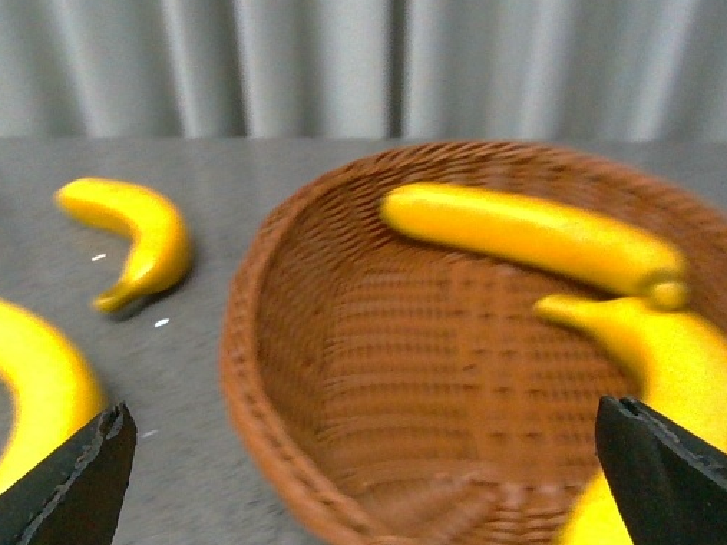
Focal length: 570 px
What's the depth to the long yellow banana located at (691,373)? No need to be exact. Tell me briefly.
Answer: Estimated at 23 centimeters.
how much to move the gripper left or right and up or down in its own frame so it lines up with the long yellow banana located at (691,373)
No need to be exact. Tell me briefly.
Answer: The gripper should go 15 centimeters right and 8 centimeters down.
